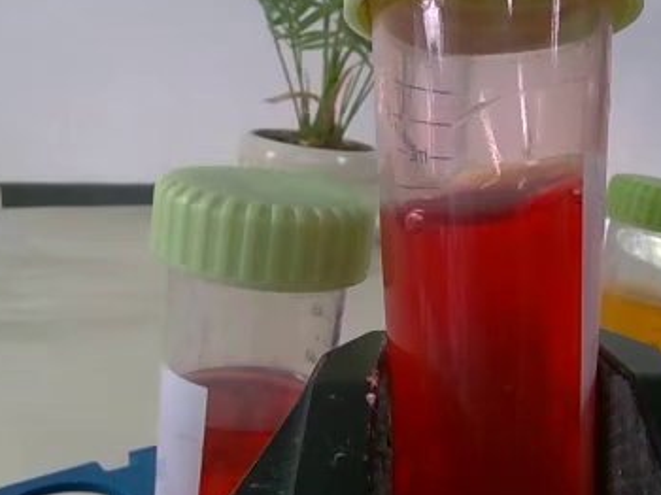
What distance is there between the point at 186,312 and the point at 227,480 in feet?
0.10

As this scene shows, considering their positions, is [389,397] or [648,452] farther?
[389,397]

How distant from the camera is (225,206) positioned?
11.0 cm

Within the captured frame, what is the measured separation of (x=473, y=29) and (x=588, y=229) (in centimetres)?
2.4

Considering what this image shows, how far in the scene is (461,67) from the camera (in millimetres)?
77

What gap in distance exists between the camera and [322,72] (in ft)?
1.64

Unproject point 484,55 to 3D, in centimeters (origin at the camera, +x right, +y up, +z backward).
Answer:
(1.6, 1.9, -7.6)

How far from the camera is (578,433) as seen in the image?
0.255ft

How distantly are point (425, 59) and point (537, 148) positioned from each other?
0.01m

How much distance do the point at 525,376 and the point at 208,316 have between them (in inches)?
2.15

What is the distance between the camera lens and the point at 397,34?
0.08 metres

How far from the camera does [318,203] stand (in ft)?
0.39

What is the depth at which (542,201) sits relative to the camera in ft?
0.25

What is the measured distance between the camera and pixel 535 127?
7.7 cm

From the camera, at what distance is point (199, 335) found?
11.7cm

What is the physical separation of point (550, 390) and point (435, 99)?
3.3 centimetres

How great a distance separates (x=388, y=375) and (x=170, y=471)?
0.178 feet

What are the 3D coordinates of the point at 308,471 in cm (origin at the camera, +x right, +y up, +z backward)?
(-0.2, -1.9, -6.4)

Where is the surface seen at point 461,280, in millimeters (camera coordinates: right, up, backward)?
(14, -3, -78)
